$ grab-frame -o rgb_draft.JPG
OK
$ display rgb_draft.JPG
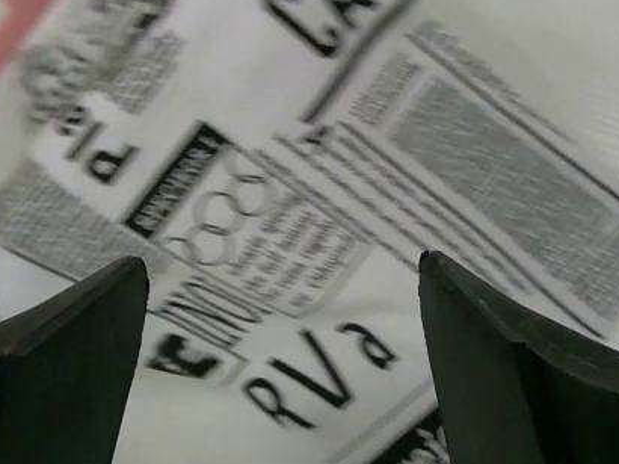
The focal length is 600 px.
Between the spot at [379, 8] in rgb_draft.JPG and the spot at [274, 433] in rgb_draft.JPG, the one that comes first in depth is the spot at [379, 8] in rgb_draft.JPG.
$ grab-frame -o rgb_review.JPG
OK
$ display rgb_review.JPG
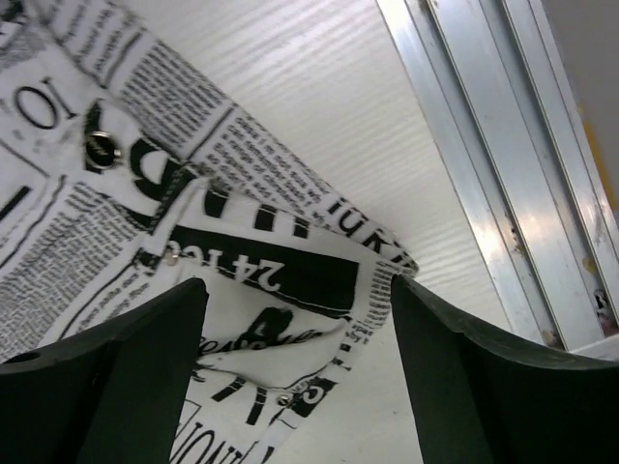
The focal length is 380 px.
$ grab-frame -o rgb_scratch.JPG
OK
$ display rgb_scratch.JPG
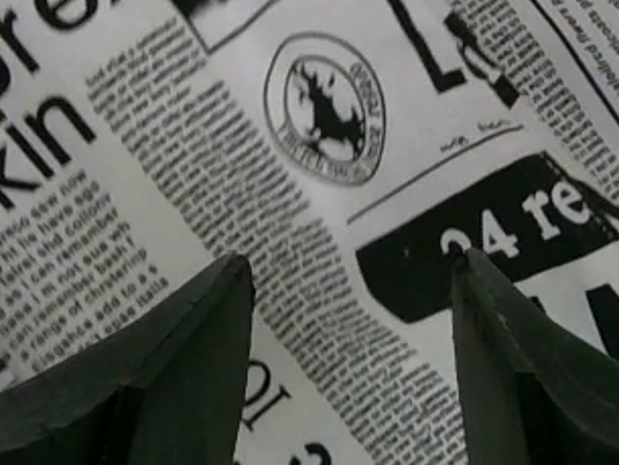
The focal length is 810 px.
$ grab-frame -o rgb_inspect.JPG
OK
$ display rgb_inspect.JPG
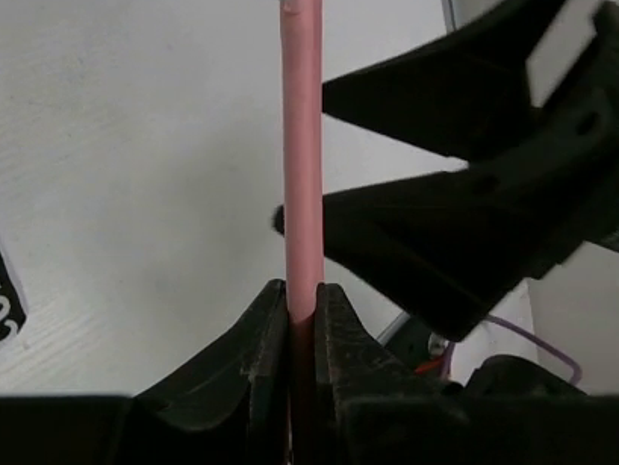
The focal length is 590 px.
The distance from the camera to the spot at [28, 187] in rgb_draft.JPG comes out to 25.1 centimeters.
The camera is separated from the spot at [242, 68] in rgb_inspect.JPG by 34.4 centimeters.
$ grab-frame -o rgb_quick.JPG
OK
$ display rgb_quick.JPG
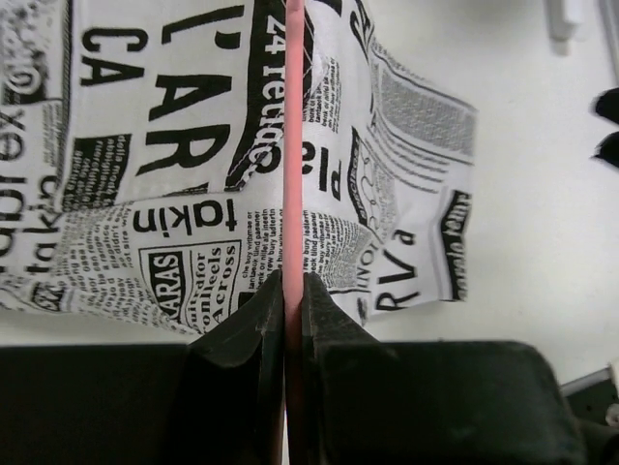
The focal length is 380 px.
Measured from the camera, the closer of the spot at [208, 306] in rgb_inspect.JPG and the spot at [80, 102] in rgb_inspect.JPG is the spot at [80, 102] in rgb_inspect.JPG.
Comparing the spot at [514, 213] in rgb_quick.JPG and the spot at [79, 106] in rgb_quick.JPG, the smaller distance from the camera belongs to the spot at [79, 106] in rgb_quick.JPG.
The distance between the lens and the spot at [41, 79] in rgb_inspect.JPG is 25.8 centimeters.
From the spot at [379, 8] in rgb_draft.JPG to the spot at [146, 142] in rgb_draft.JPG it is 11.7 centimeters.
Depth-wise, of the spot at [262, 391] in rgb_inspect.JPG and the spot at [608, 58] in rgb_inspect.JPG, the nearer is the spot at [262, 391] in rgb_inspect.JPG.
